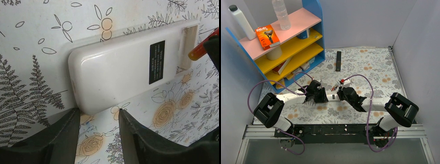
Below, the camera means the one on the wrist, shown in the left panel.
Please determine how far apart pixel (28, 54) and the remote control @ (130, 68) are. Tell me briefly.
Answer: Somewhere around 75 mm.
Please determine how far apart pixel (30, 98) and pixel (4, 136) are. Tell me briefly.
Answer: Somewhere around 35 mm.
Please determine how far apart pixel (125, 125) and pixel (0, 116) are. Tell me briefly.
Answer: Somewhere around 86 mm.
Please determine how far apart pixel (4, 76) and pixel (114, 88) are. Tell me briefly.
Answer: Somewhere around 78 mm.
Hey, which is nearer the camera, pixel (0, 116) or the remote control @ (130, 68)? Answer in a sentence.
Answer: Pretty sure it's pixel (0, 116).
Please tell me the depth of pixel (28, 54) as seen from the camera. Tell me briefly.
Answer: Close to 111 mm.
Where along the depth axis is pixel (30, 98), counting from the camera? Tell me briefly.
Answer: About 122 mm.
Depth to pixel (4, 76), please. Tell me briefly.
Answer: Close to 107 mm.
